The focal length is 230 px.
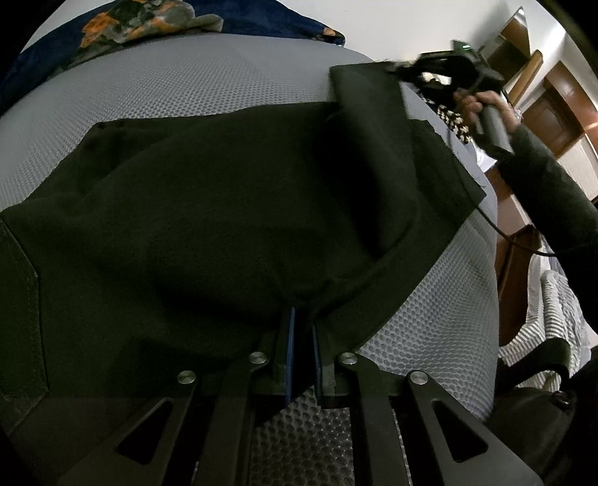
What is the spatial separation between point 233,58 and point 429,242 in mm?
358

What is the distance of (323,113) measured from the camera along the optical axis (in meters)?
0.195

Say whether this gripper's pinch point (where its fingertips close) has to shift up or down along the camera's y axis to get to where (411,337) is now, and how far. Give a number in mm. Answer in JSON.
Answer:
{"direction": "down", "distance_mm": 28}

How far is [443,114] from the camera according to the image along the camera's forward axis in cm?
57.8

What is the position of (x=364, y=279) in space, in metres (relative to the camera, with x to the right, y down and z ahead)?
(0.042, 0.018, 0.145)

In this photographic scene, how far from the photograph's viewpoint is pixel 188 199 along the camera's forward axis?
0.121 meters

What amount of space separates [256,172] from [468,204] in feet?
1.007

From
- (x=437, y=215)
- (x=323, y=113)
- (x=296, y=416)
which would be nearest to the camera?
(x=296, y=416)

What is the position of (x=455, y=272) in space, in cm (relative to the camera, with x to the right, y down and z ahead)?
(16.1, 2.1, 20.0)

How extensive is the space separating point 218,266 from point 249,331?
3.7cm

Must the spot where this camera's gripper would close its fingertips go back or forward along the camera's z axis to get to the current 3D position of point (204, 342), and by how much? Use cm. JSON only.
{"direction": "back", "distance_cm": 2.9}

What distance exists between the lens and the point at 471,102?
0.192 meters

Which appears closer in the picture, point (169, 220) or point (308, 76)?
point (169, 220)

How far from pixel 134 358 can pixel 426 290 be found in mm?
212

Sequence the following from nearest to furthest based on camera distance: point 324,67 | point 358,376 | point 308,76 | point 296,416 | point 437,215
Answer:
point 358,376
point 296,416
point 437,215
point 308,76
point 324,67

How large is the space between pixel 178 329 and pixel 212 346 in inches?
0.77

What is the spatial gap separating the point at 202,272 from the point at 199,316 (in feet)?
0.074

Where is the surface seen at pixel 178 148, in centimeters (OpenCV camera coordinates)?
(-7.9, -6.7, 12.4)

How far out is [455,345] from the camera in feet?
0.508

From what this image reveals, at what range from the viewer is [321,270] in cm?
14.1

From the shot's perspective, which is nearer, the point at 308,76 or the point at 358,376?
the point at 358,376

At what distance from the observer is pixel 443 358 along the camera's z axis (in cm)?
14.5

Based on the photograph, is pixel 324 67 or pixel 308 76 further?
pixel 324 67

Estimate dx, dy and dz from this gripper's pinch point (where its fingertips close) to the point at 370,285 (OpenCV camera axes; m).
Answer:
(0.048, -0.012, 0.019)

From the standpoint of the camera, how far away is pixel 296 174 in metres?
0.162

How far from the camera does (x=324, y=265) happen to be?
14.3 cm

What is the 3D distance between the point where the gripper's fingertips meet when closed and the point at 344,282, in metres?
0.033
